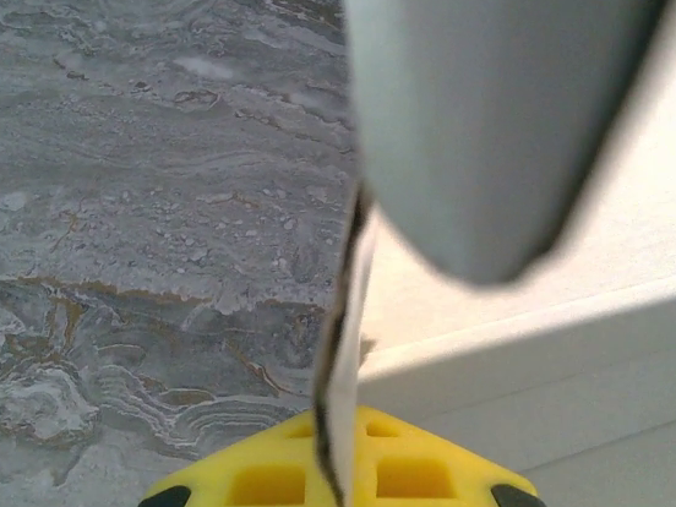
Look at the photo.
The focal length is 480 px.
the surface at (98,491) distance from the surface at (74,457): 14 millimeters
the surface at (163,315) distance from the surface at (105,381): 29 millimeters
the surface at (396,452) distance from the surface at (75,224): 170 millimeters
depth at the surface at (530,469): 150 millimeters
the surface at (163,315) z distance from camera: 172 millimeters
